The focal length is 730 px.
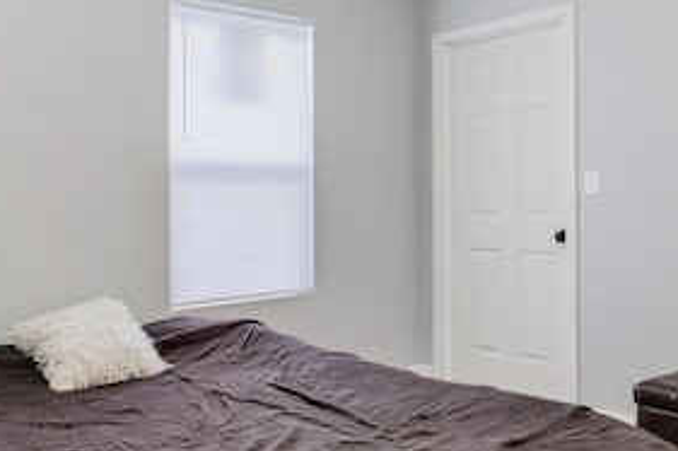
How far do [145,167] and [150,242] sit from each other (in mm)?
333

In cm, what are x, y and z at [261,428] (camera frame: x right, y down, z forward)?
(-22, 55, 202)

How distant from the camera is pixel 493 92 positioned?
163 inches

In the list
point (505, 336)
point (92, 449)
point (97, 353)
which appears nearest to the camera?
point (92, 449)

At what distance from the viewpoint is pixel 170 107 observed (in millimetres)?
3247

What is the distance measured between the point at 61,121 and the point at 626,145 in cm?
256

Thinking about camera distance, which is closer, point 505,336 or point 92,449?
point 92,449

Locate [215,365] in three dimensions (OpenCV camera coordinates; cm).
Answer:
(-46, 51, 268)

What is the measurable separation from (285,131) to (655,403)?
201 centimetres

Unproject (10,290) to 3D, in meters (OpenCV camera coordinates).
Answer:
(-1.29, 0.26, 2.74)

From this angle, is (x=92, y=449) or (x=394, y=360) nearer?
(x=92, y=449)

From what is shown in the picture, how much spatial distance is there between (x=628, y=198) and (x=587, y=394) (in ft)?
3.19

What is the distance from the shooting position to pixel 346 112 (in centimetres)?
403

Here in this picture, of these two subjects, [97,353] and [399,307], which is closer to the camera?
[97,353]

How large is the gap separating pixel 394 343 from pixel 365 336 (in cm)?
23

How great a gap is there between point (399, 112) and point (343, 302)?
3.77 feet

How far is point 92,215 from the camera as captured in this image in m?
2.98

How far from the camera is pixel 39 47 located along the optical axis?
279 centimetres

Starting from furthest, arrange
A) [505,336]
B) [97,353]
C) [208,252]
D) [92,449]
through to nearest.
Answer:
[505,336] > [208,252] > [97,353] > [92,449]

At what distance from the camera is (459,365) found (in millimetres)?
4388

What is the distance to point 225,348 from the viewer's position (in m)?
2.87

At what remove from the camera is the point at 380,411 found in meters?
2.19

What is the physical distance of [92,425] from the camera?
1.98 metres
